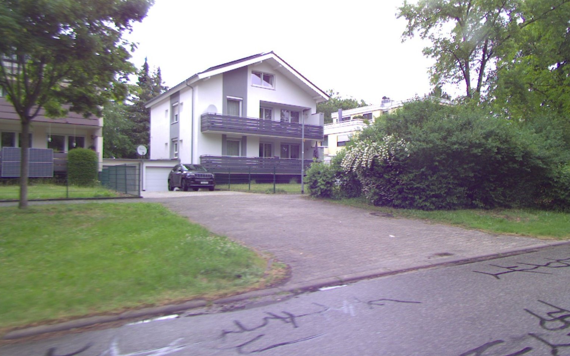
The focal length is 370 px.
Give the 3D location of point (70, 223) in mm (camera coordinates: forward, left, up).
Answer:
(8449, 4742, -966)

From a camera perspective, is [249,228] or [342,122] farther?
[342,122]

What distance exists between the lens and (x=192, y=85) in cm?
2622

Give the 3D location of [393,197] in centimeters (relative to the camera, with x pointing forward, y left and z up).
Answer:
(1306, -393, -67)

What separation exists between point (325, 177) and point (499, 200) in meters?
7.05

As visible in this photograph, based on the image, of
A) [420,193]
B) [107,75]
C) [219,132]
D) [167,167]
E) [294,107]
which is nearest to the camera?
[107,75]

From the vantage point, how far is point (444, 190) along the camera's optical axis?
42.2 ft

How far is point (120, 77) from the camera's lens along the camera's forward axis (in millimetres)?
11043

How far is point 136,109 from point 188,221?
144 feet

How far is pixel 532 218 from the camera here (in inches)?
412

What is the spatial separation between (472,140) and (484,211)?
7.76 ft

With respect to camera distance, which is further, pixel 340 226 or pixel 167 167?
pixel 167 167

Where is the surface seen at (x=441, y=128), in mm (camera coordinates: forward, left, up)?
(12008, -5270, 1598)

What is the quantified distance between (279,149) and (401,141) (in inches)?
768

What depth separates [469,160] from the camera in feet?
39.2

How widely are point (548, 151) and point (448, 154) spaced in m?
4.06

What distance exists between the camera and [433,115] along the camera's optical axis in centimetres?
1290

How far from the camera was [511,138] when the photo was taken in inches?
513

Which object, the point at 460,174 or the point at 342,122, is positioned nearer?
the point at 460,174

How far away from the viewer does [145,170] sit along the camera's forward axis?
91.8ft

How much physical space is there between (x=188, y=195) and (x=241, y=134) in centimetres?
1399

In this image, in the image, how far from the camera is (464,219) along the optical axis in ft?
34.0

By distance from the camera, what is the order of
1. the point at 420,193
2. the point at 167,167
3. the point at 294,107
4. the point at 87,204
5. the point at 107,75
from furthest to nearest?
the point at 294,107 > the point at 167,167 > the point at 420,193 > the point at 87,204 > the point at 107,75
